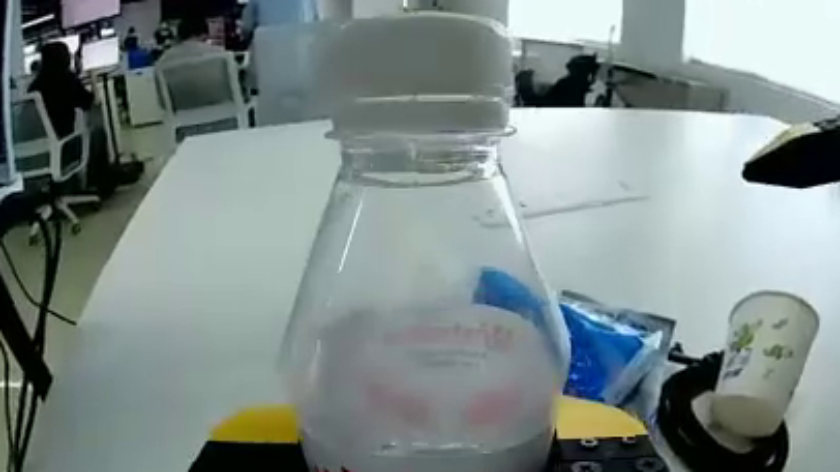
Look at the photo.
Prompt: depth from camera for the white cap
[A] 0.033m
[B] 0.109m
[C] 0.060m
Response: [C]

Prompt: Check the length of the white cap.
[A] 0.030m
[B] 0.057m
Response: [A]

Prompt: Please tell me the depth of the paper cup as seen from the camera.
[A] 0.339m
[B] 0.575m
[C] 0.117m
[D] 0.199m
Response: [D]

